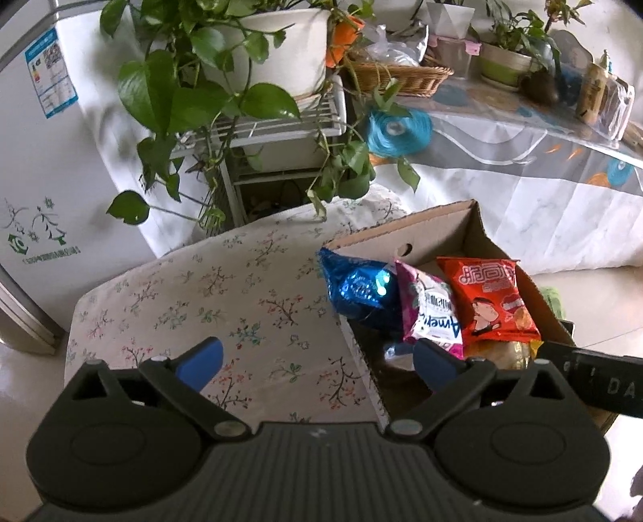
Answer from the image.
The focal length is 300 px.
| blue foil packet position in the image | [357, 289] |
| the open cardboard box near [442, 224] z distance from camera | 32.1 centimeters |
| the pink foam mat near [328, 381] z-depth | not in view |
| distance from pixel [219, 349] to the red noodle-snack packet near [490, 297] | 23.5 centimeters |
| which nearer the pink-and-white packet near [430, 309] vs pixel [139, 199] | the pink-and-white packet near [430, 309] |
